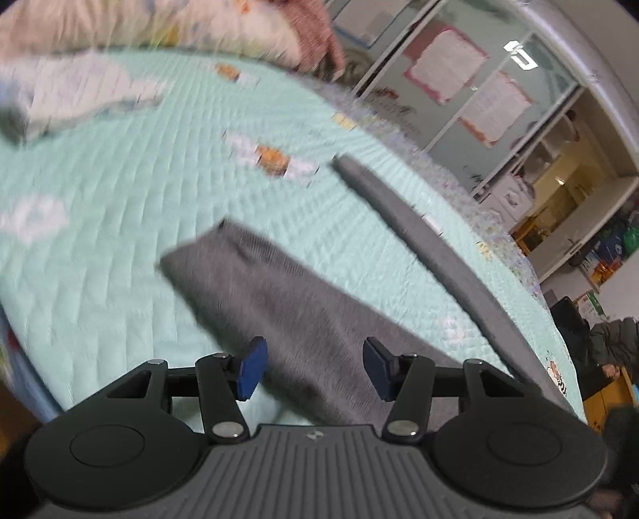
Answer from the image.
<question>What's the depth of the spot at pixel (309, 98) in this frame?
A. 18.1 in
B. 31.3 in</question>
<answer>B</answer>
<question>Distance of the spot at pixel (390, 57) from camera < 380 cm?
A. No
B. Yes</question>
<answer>B</answer>
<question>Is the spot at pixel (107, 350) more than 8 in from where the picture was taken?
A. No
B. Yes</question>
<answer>A</answer>
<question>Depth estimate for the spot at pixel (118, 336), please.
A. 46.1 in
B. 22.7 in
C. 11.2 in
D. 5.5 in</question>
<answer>D</answer>
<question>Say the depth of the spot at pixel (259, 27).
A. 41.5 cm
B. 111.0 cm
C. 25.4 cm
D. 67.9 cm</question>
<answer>D</answer>
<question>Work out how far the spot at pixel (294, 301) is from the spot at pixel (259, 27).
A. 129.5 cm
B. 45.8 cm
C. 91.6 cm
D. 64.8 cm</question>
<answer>C</answer>
